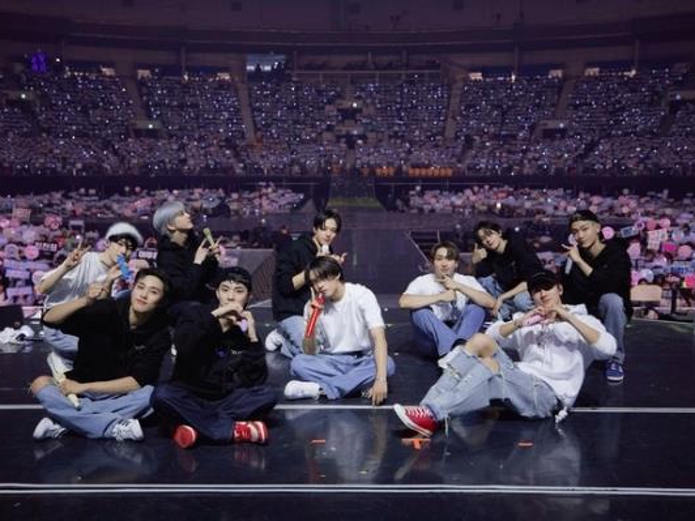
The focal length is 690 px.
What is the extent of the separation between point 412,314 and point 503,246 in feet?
3.69

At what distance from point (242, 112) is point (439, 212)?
1907 centimetres

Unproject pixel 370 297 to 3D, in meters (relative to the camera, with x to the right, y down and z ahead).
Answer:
(0.16, 0.26, 4.87)

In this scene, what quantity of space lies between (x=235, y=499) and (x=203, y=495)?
0.17 m

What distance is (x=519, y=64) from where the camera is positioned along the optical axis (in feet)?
140

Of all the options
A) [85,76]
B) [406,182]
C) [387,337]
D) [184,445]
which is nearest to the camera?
[184,445]

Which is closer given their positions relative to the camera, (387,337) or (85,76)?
(387,337)

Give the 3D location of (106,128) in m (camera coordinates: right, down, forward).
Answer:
(-12.69, -6.95, 36.01)

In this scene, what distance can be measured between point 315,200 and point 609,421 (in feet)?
86.4

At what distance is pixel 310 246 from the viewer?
6017mm

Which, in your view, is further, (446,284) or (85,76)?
(85,76)

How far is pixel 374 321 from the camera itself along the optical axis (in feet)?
15.7

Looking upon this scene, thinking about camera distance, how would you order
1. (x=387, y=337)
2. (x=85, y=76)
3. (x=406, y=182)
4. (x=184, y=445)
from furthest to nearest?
(x=85, y=76), (x=406, y=182), (x=387, y=337), (x=184, y=445)

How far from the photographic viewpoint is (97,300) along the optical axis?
13.3 ft

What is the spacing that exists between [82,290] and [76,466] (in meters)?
2.13

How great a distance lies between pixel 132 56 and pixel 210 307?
42183 millimetres

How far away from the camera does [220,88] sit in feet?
135

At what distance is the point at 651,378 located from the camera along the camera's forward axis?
568 cm

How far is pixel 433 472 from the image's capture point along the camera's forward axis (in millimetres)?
3712

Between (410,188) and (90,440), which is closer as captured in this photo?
(90,440)

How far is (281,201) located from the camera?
2623 centimetres

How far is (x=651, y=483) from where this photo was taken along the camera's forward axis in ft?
11.7

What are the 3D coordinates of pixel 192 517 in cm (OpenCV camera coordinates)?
(-71, 119, 316)
